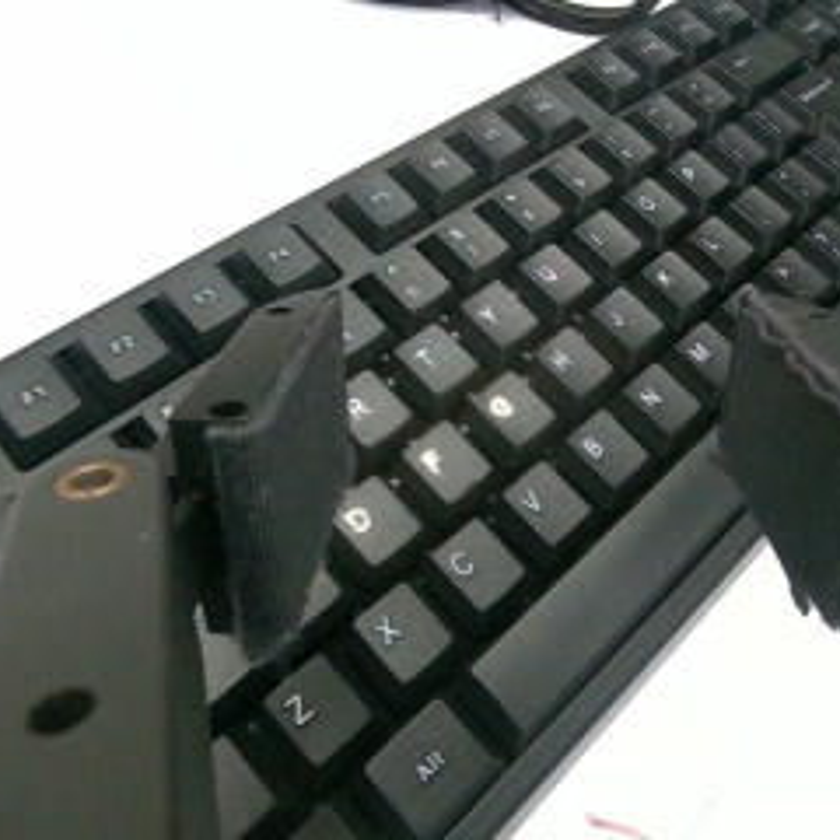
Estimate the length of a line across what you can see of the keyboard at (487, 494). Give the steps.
Real span ≈ 13.1 cm
Endpoints: (323, 190), (605, 713)
Span in pixels = √((605 - 323)² + (713 - 190)²) = 594 px
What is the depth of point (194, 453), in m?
0.08
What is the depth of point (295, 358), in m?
0.09
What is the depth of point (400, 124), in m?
0.22
